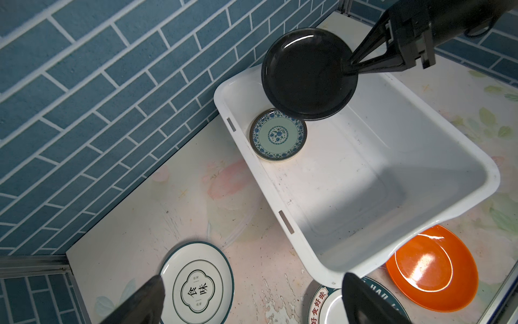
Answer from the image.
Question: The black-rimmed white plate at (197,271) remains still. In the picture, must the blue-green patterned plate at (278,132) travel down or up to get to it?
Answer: down

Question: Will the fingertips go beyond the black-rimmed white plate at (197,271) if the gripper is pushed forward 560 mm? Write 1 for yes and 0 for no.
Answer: 1

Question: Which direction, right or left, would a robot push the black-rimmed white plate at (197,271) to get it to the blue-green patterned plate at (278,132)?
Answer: right

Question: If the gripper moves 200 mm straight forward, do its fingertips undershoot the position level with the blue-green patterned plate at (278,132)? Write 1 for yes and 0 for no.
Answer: 1

